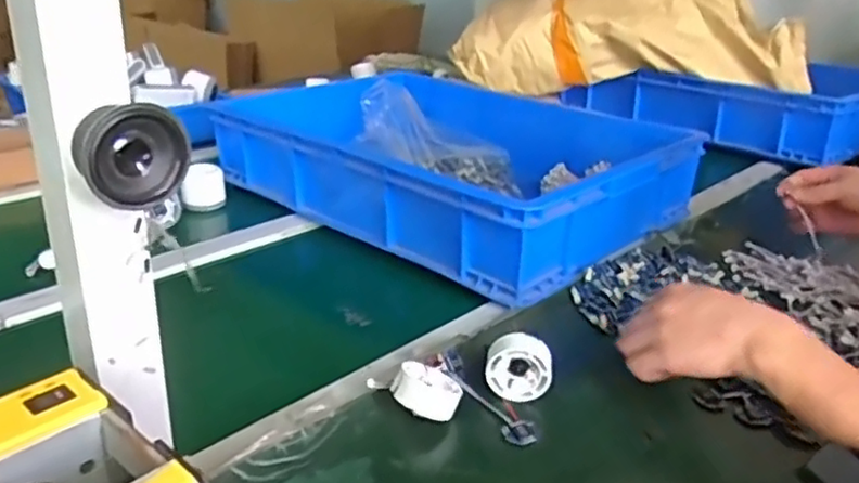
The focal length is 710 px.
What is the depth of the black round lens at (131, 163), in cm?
36.3
